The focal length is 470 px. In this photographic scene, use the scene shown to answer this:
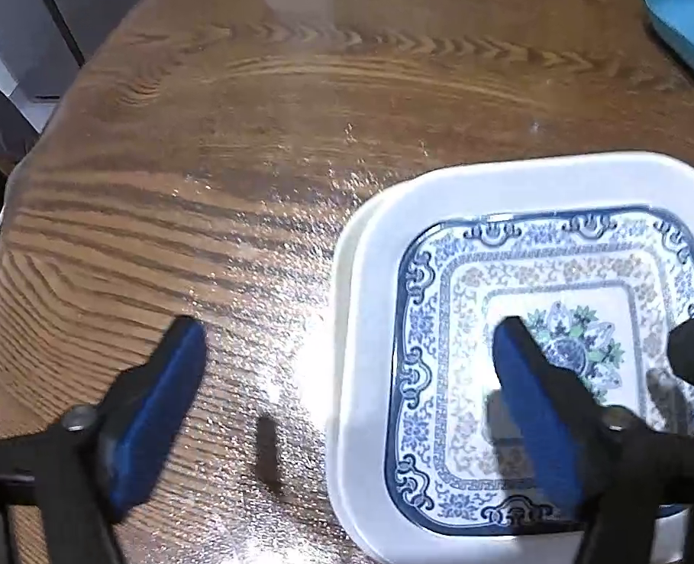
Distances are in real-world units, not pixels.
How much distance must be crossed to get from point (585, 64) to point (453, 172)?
0.14m

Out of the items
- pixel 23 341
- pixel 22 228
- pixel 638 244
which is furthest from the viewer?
pixel 22 228

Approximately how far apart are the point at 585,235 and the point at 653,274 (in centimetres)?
3.3

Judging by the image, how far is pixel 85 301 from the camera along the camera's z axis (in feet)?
0.64

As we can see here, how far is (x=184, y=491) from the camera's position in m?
0.16

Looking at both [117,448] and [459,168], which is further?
[459,168]

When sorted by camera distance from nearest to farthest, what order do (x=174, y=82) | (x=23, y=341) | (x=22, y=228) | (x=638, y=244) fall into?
(x=638, y=244) < (x=23, y=341) < (x=22, y=228) < (x=174, y=82)

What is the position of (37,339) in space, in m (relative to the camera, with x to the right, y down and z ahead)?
(-0.147, 0.034, 0.188)

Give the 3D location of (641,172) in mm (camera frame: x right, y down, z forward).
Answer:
(117, -39, 156)

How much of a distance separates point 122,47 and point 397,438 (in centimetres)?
30.2

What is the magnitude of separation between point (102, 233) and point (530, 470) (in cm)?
21.3

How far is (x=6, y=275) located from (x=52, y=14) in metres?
1.28

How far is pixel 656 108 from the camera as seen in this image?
0.21m

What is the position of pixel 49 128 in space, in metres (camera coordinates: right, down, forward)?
(-0.195, -0.090, 0.247)

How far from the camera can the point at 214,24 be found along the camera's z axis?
0.894 ft

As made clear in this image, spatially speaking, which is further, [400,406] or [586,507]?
[400,406]

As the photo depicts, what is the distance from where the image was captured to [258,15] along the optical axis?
271 millimetres

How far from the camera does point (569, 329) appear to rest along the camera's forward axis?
156 mm

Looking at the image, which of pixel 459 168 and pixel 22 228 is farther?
pixel 22 228

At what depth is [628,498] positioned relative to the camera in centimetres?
5.7

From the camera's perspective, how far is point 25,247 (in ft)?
0.69

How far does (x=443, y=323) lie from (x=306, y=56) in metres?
0.18

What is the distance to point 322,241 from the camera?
0.648ft
